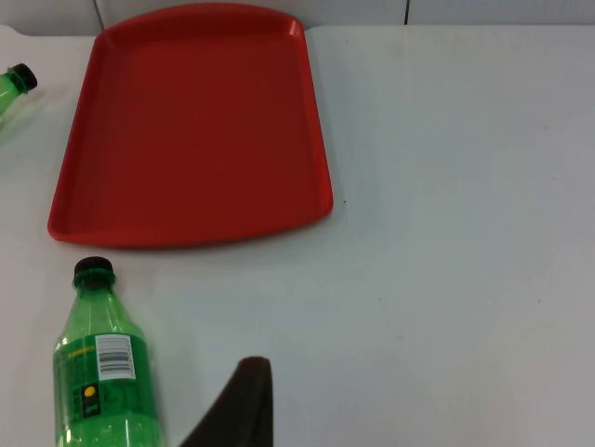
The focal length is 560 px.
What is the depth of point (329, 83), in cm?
65.7
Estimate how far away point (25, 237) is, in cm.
51.9
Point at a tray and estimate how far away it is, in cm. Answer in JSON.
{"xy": [191, 122], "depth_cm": 61.6}
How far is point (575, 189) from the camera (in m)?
0.53
